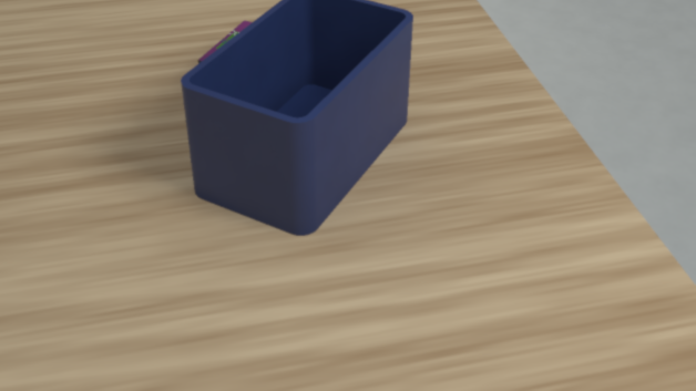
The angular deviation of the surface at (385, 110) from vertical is 0 degrees.
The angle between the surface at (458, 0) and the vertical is 90 degrees.
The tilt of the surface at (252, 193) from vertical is 0 degrees.
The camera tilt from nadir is 50 degrees.
